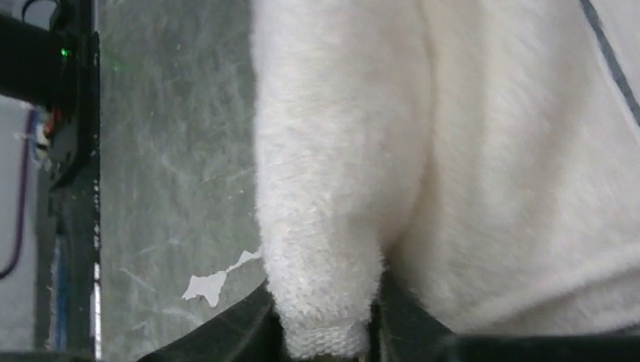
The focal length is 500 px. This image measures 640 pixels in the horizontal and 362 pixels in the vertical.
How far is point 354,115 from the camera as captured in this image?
114mm

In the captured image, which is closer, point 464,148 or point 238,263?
point 464,148

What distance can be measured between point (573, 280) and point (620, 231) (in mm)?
15

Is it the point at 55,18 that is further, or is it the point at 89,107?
the point at 55,18

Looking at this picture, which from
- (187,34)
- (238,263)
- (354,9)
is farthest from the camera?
(187,34)

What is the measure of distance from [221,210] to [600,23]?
0.582 feet

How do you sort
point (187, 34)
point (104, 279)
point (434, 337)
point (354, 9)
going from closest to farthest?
point (434, 337)
point (354, 9)
point (187, 34)
point (104, 279)

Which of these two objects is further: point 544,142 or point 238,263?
point 238,263

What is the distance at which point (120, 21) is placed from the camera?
39.3 cm

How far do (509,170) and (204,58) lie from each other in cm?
20.7

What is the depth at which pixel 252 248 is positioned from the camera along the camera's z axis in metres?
0.215

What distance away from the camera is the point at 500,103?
0.120 m

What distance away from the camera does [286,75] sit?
119 mm

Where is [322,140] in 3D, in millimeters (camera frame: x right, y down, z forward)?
(1, -9, 112)

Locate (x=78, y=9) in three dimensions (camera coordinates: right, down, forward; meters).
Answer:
(-0.208, -0.147, 0.448)

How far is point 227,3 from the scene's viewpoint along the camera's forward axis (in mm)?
271

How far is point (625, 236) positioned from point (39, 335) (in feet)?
1.373

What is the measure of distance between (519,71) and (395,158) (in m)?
0.037

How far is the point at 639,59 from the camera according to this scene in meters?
0.100

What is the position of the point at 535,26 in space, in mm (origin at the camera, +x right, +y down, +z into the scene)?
(52, -37, 117)

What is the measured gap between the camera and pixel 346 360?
106 millimetres

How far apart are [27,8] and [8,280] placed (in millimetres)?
305

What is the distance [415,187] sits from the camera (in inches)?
4.79
